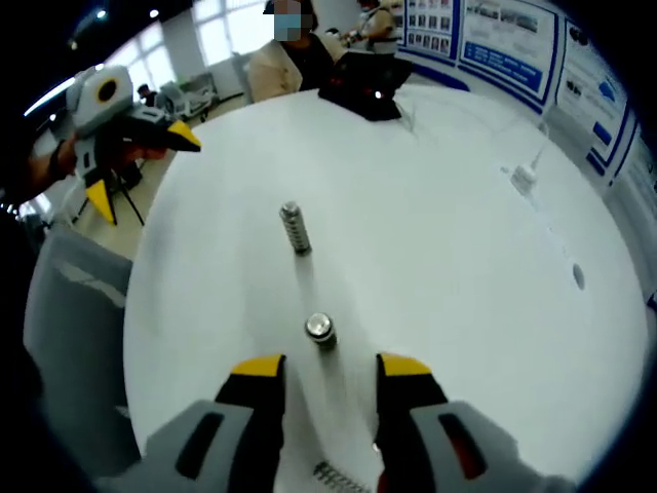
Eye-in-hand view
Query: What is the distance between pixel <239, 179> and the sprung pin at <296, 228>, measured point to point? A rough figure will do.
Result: About 7 in.
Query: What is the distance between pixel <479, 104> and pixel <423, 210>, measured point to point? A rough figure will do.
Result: About 25 in.
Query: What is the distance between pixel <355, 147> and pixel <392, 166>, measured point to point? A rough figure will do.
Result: About 3 in.
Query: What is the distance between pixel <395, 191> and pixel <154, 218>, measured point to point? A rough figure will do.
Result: About 14 in.
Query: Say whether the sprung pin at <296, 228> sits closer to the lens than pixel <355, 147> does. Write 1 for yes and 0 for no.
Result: 1
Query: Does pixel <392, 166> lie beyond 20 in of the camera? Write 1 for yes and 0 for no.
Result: 0
